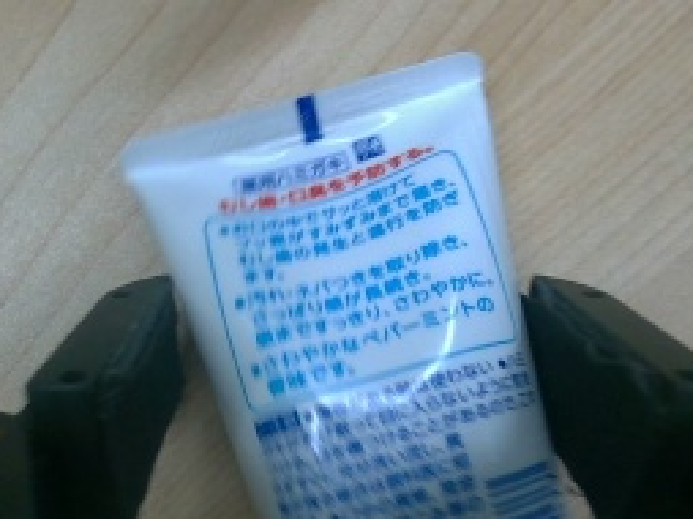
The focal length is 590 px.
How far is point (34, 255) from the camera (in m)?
0.108
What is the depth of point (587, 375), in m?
0.077
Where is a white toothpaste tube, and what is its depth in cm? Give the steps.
Position in the image: (323, 198)
Edge pixels: (226, 413), (528, 352)
Apparent size = √((528 − 226)² + (413 − 352)²) = 308 px
True size ≈ 4.7 cm
Distance = focal length × true size / apparent size = 590 × 4.7 / 308 = 9.0 cm
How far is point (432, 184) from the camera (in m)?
0.093
